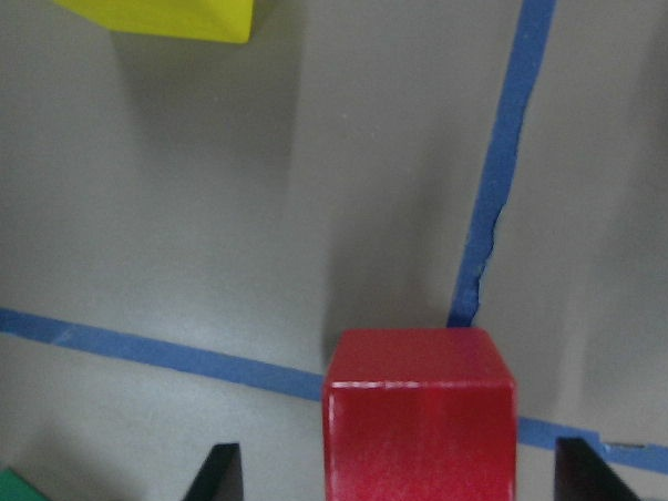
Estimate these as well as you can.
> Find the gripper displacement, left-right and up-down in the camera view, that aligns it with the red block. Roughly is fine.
Right 0 centimeters, then up 2 centimeters
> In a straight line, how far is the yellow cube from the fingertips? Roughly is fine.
14 centimeters
